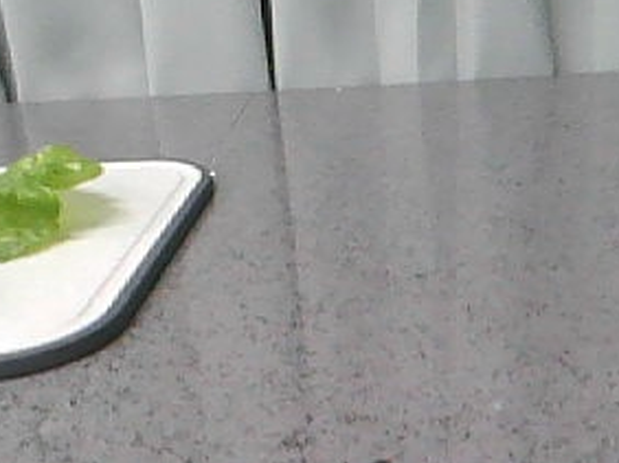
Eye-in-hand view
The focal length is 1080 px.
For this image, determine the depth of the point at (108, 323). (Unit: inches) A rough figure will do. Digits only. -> 16
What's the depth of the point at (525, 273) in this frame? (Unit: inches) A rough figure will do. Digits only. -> 17
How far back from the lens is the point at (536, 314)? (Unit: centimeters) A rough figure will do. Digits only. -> 40
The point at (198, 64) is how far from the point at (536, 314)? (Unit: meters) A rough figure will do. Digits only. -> 0.45
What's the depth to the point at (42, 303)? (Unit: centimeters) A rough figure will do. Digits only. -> 43
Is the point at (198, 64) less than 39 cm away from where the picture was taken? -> No.
